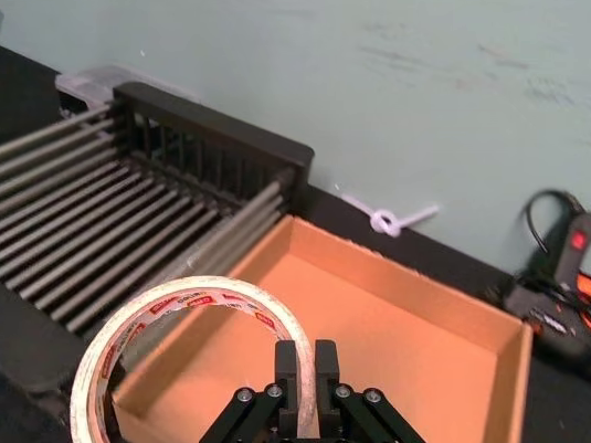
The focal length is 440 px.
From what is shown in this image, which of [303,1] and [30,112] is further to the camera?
[30,112]

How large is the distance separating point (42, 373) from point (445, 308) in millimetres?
272

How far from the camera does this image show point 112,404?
23.0 cm

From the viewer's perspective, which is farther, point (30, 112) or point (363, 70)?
point (30, 112)

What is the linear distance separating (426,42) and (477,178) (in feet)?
0.41

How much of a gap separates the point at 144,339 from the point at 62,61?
0.56 metres

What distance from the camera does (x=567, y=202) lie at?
0.35 metres

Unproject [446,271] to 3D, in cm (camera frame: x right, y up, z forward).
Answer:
(14.0, -4.6, 40.3)

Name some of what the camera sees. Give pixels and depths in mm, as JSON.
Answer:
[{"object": "white tape", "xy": [190, 360], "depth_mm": 294}]

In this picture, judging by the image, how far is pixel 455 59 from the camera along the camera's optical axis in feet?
1.14

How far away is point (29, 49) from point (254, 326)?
0.63 meters

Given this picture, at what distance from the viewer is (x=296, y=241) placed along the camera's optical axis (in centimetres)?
38.1

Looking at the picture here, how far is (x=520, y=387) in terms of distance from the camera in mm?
268

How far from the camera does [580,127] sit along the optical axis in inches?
12.76

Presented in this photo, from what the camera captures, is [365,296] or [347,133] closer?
[365,296]

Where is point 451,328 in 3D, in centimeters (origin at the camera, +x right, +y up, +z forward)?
(12.3, -8.5, 34.4)

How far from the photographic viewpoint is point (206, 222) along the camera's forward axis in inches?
15.62

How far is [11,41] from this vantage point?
27.17 inches
